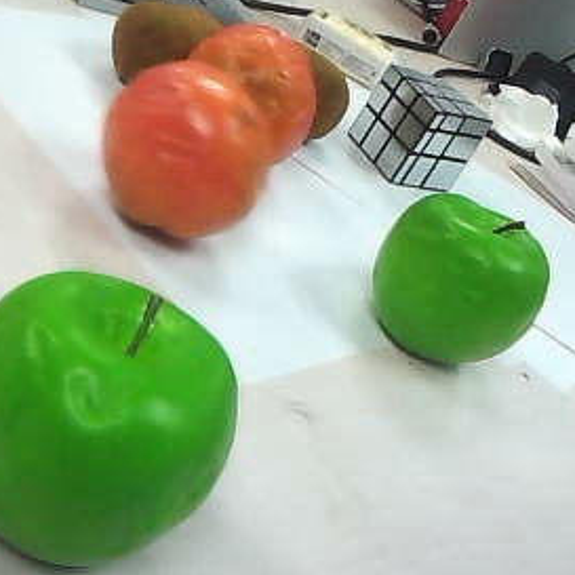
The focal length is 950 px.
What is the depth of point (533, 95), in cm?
84.8
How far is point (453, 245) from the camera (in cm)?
43.6
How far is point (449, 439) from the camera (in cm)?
42.0
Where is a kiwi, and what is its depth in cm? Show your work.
Position in the image: (154, 32)
Endpoints: (112, 51), (204, 10)
Span in pixels = √((204 - 112)² + (51 - 10)²) = 101 px
Real span ≈ 5.8 cm
Distance = focal length × real span / span in pixels = 950 × 5.8 / 101 = 54.6 cm
